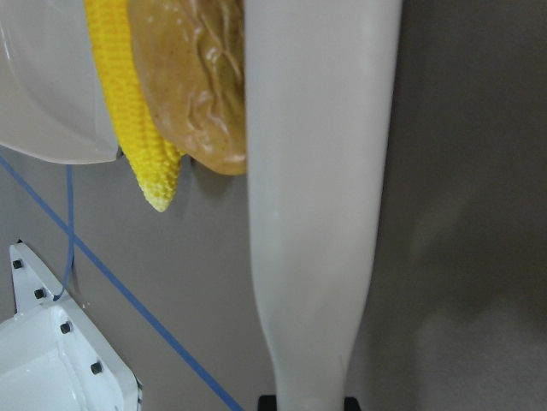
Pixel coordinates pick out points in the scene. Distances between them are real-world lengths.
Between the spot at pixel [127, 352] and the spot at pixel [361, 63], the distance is 33.8 cm.
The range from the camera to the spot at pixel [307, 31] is 10.5 cm.
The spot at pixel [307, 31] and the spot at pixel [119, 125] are 11.1 cm apart.
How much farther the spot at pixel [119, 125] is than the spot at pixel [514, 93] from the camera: 6.2 cm.
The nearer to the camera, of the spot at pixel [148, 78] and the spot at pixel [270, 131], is the spot at pixel [270, 131].
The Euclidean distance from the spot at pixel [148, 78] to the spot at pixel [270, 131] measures 6.3 cm.
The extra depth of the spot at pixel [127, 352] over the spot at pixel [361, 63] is 24.6 cm.
